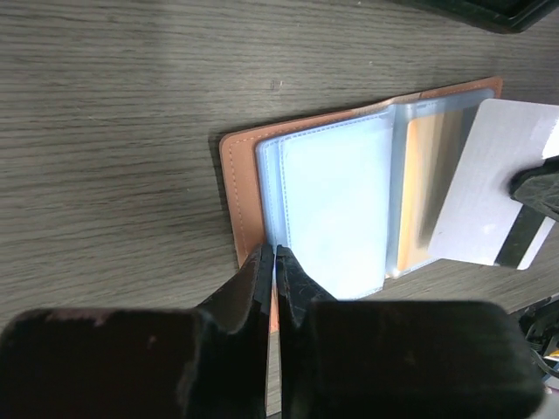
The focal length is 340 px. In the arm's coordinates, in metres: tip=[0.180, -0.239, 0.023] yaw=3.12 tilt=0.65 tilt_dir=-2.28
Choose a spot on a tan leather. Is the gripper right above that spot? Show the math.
Tan leather: at (238, 146)
Going straight down, the gripper lands at: (262, 242)
Gap right in the image ≈ -0.013 m
Gap up in the image ≈ 0.047 m
Image right, in the arm's axes = (cos(yaw), sin(yaw)) = (cos(3.12), sin(3.12)) = (-1.000, 0.022)
Image up, in the arm's axes = (-sin(yaw), cos(yaw)) = (-0.022, -1.000)
Move = gap right * image right + gap up * image up = -0.013 * (-1.000, 0.022) + 0.047 * (-0.022, -1.000) = (0.012, -0.047) m
Target = tip + move = (0.180, -0.239) + (0.012, -0.047) = (0.192, -0.286) m
Length of the move = sqrt(0.012^2 + (-0.047)^2) = 0.049 m
Lined up (within 0.02 m)? 0.049 >= 0.02, so no
